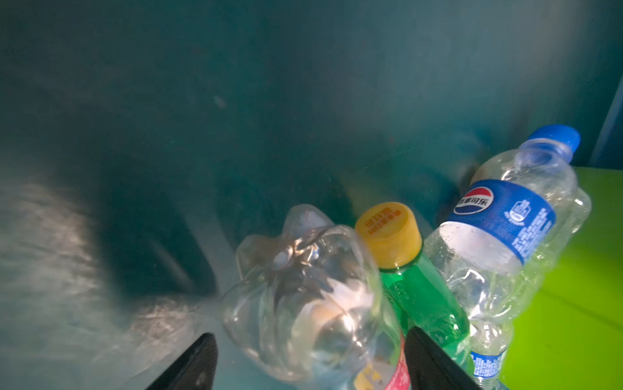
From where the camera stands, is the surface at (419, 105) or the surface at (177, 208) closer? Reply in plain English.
Looks like the surface at (177, 208).

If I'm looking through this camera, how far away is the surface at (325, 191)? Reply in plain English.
Roughly 12.4 cm from the viewpoint.

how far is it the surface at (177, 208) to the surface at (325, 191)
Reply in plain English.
Approximately 7.2 cm.

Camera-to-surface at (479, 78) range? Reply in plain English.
About 16.3 cm from the camera.

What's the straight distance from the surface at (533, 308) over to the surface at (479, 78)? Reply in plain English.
Close to 22.7 cm.

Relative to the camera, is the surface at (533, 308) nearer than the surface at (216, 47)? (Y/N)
N.

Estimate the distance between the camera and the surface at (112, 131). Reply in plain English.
The camera is 7.3 cm from the surface at (112, 131).

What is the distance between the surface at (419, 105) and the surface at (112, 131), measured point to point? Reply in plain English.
The distance is about 15.2 cm.

